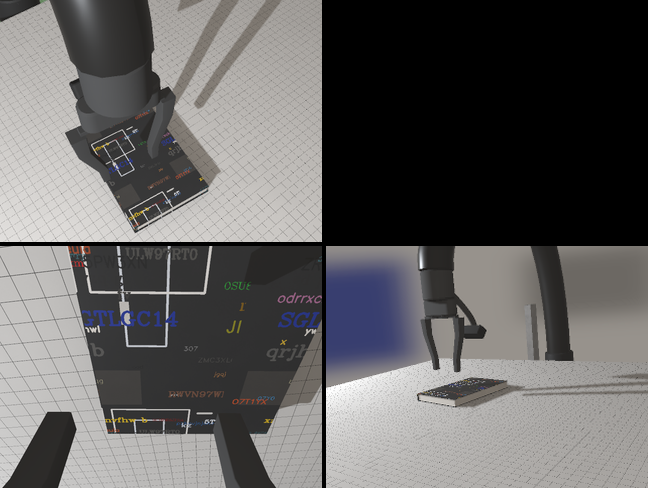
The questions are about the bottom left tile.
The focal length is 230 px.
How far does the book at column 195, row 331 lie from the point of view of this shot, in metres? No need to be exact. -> It's about 0.12 metres away.
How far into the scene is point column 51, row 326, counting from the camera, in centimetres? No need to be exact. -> Looks like 13 centimetres.
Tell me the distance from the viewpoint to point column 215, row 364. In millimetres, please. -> I'd estimate 131 millimetres.
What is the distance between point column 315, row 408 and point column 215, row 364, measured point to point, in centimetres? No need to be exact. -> ~10 centimetres
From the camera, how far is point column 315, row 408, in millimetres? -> Point column 315, row 408 sits about 178 millimetres away.
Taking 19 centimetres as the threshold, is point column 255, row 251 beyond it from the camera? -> no
